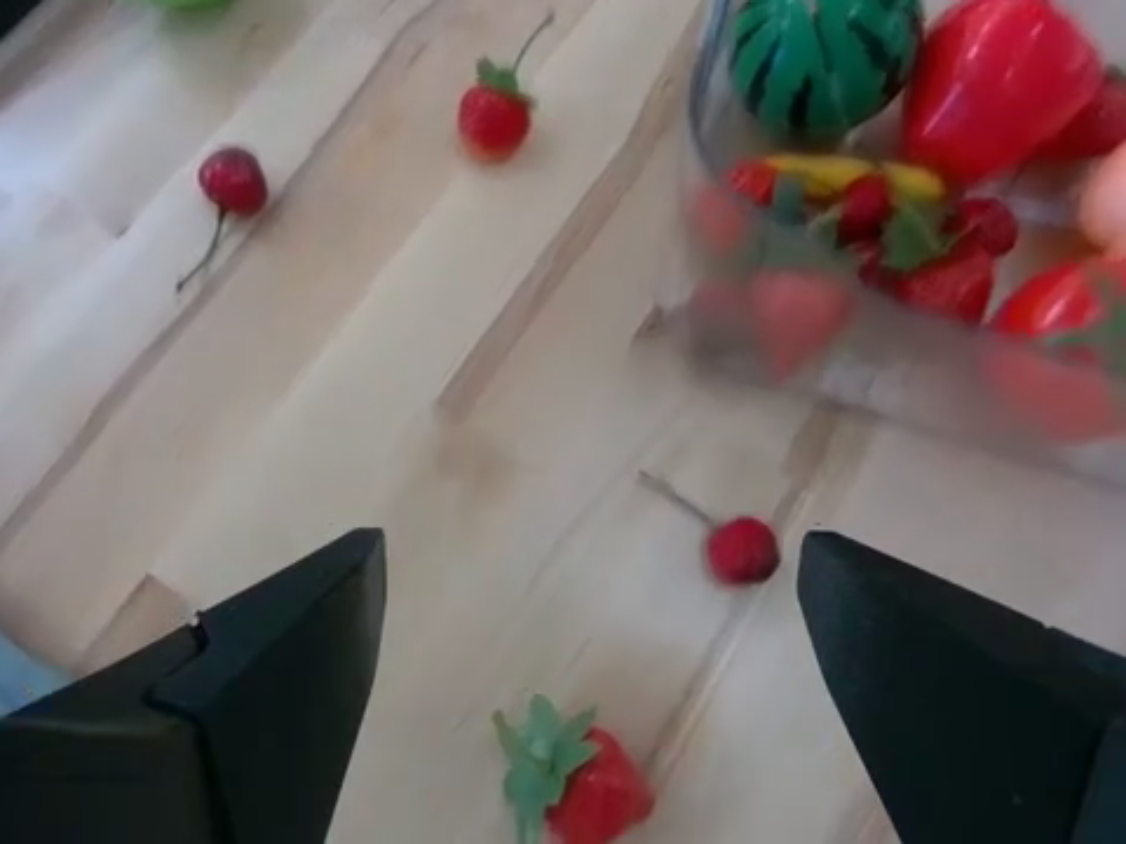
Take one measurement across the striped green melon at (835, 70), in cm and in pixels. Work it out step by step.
Physical size ≈ 5.7 cm
Edge pixels: (730, 70), (911, 70)
Size in pixels = 911 − 730 = 181 px
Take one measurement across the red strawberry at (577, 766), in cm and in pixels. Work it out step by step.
Physical size ≈ 3.7 cm
Edge pixels: (506, 789), (624, 752)
Size in pixels = √((624 − 506)² + (789 − 752)²) = 124 px
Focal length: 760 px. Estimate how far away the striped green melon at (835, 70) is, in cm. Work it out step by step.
Distance from the camera = focal length × physical size ÷ size in pixels = 760 × 5.7 ÷ 181 = 23.9 cm
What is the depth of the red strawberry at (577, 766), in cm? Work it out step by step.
Distance from the camera = focal length × physical size ÷ size in pixels = 760 × 3.7 ÷ 124 = 22.7 cm
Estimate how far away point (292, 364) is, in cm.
26.2
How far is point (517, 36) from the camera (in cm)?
29.9
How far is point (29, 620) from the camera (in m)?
0.239
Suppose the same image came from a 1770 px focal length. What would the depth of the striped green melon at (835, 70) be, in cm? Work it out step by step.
Distance from the camera = focal length × physical size ÷ size in pixels = 1770 × 5.7 ÷ 181 = 55.7 cm
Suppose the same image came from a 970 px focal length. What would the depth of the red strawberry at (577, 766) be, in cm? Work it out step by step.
Distance from the camera = focal length × physical size ÷ size in pixels = 970 × 3.7 ÷ 124 = 28.9 cm
